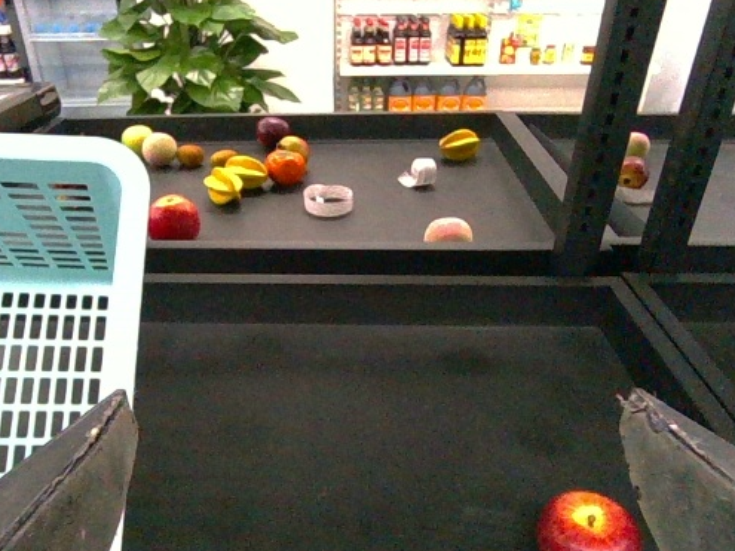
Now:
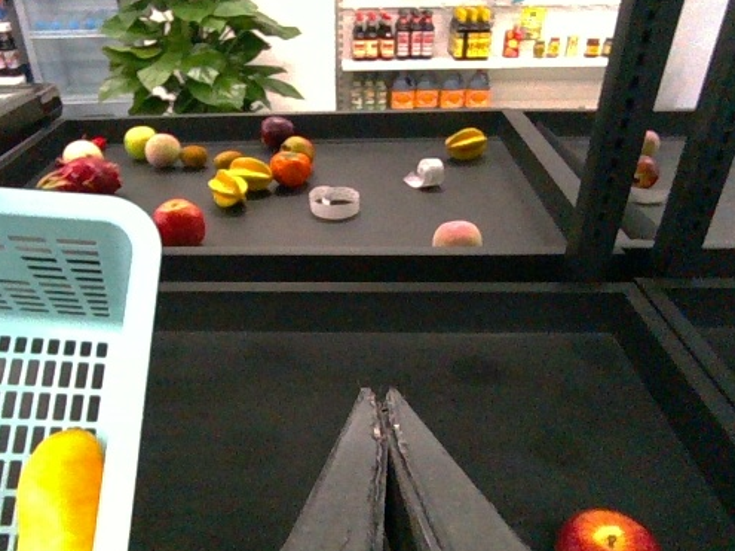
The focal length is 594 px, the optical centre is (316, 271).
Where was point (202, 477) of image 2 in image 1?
[193, 461]
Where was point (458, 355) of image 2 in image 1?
[446, 347]
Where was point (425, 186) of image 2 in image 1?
[418, 185]
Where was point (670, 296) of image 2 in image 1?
[656, 290]
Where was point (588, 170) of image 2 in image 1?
[575, 166]
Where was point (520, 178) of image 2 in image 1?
[512, 179]
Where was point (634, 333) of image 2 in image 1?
[620, 326]
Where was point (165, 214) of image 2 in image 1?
[160, 209]
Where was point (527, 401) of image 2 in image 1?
[514, 391]
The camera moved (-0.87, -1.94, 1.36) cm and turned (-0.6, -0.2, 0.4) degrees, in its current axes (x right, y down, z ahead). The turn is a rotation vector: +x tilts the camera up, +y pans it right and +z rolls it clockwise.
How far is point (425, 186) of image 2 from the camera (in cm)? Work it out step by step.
Same point in image 1: (418, 185)
Lens distortion: small
With the camera's turn undone = (418, 185) rotated by (0.6, 0.2, -0.4) degrees = (420, 178)
Disparity in y = 178 - 186 = -8 px, too small to triangulate
Depth by eye ≈ 123.5 cm
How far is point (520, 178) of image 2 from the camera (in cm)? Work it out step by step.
Same point in image 1: (512, 179)
Lens distortion: small
With the camera's turn undone = (512, 179) rotated by (0.6, 0.2, -0.4) degrees = (514, 171)
Disparity in y = 171 - 178 = -7 px, too small to triangulate
Depth by eye ≈ 126.4 cm
